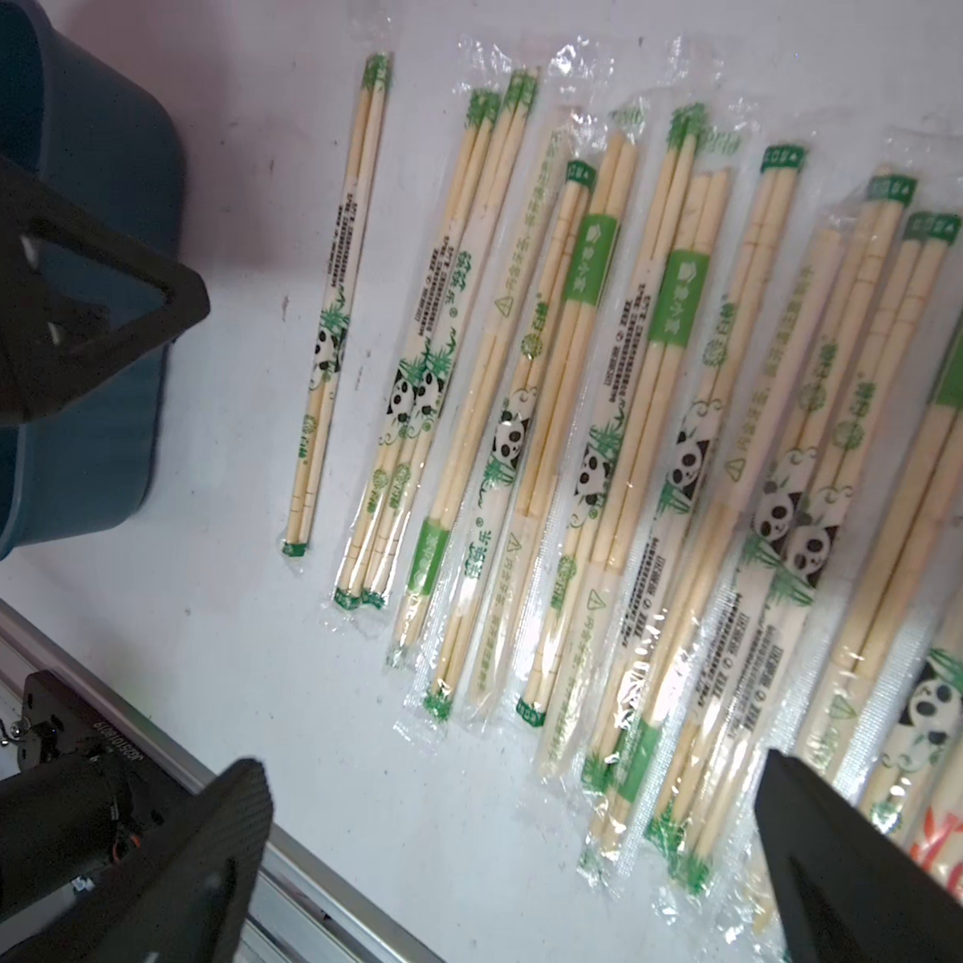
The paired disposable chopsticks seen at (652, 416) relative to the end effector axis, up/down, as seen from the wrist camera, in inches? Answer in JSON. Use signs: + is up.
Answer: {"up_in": 1.0}
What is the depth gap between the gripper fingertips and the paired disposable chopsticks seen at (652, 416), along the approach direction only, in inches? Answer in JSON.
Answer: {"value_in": 4.2}
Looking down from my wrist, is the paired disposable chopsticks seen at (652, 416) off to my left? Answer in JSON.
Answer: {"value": false}
